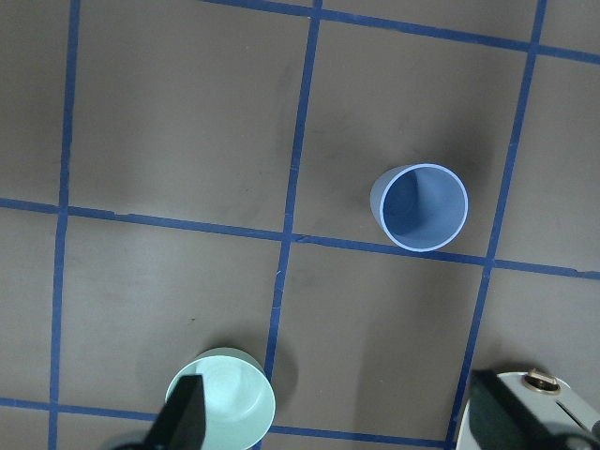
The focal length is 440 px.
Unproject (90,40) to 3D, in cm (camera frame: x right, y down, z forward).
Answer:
(-21.5, -18.8, 44.2)

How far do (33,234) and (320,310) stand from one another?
328mm

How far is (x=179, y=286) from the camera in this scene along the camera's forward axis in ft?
1.613

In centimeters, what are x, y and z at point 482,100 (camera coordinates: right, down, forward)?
(19.4, -13.4, 46.9)

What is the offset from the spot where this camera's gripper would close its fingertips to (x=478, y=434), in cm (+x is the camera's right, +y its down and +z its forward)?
(4.4, 0.9, -2.2)

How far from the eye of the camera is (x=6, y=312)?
19.24 inches

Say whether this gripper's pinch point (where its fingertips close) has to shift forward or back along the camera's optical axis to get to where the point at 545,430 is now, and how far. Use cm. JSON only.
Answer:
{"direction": "back", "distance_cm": 4.7}

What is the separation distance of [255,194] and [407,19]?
0.795 ft

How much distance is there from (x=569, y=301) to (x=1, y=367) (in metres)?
0.669

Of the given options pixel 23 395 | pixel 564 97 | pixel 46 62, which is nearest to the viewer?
pixel 46 62

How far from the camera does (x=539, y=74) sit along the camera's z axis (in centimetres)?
46.7

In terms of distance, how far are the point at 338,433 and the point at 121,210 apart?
1.206 feet

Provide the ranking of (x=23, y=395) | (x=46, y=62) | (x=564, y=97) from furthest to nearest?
(x=23, y=395)
(x=564, y=97)
(x=46, y=62)

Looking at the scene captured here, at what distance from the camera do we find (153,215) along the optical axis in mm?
476

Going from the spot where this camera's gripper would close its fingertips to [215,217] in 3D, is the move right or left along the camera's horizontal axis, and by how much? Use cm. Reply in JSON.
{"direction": "left", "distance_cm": 10.7}

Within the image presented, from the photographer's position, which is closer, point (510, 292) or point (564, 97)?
point (564, 97)

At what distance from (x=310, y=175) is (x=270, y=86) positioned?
4.03 inches

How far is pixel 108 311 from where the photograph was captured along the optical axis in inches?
19.43

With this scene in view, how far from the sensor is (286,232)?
48.6cm

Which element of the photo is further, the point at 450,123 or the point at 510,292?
the point at 510,292

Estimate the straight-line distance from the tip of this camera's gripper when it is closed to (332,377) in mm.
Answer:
381

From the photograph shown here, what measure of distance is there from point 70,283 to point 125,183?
0.429 ft

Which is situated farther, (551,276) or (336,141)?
(551,276)

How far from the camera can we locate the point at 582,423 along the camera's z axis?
42.4cm

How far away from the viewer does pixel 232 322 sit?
0.502 metres

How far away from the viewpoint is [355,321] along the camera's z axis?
1.667 ft

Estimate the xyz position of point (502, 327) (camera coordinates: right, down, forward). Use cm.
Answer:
(23.7, 12.2, 51.7)
